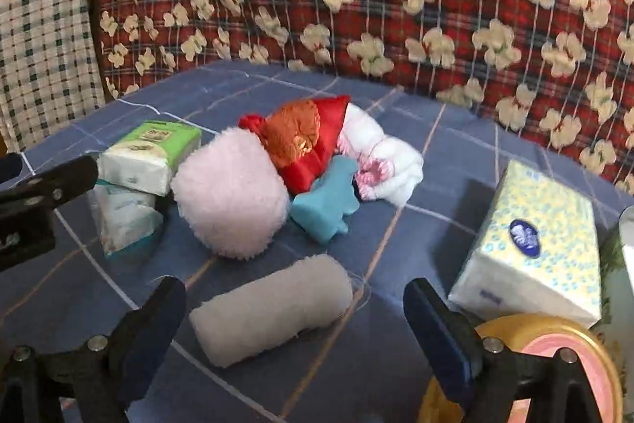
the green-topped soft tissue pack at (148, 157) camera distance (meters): 0.166
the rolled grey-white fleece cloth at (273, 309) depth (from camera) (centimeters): 13.3
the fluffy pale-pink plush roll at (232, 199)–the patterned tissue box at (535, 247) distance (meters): 0.177
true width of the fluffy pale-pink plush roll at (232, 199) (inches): 2.6
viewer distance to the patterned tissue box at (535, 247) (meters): 0.125
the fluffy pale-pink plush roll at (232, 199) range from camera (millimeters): 170
